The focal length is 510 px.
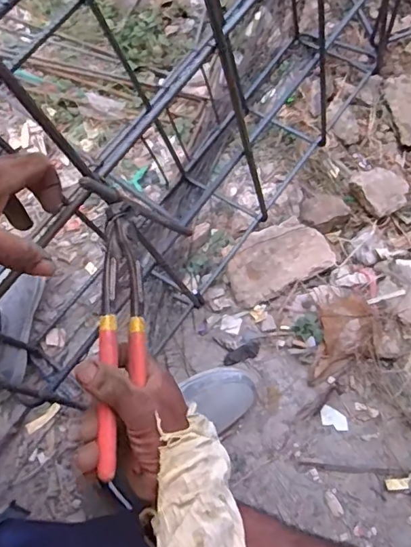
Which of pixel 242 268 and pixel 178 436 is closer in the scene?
pixel 178 436

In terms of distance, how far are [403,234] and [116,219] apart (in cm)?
62.1

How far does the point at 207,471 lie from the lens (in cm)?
38.8

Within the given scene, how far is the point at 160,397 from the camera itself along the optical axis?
40.4 cm

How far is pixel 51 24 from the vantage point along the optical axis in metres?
1.030

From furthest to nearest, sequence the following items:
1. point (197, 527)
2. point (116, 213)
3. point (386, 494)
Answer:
point (386, 494)
point (116, 213)
point (197, 527)

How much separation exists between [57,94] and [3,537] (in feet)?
2.554

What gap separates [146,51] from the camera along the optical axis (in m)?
0.993

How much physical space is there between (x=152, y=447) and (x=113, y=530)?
149 mm

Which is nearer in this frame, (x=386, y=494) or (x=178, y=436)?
(x=178, y=436)

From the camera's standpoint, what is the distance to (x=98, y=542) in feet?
1.521

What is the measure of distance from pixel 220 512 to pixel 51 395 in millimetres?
284

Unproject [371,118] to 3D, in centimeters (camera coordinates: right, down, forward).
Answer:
(30.9, -28.9, 93.4)

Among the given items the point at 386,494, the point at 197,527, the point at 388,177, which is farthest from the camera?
the point at 388,177

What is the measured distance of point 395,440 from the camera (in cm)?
78.1

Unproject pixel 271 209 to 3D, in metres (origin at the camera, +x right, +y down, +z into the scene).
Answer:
(0.118, -0.114, 0.906)

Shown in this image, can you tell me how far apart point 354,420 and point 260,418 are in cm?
14.6

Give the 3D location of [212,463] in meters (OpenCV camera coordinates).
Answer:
(0.006, 0.146, 0.397)

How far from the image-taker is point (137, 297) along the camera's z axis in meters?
0.443

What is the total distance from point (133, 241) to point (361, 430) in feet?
1.755

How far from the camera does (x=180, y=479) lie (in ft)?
1.264

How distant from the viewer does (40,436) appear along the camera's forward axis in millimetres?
791
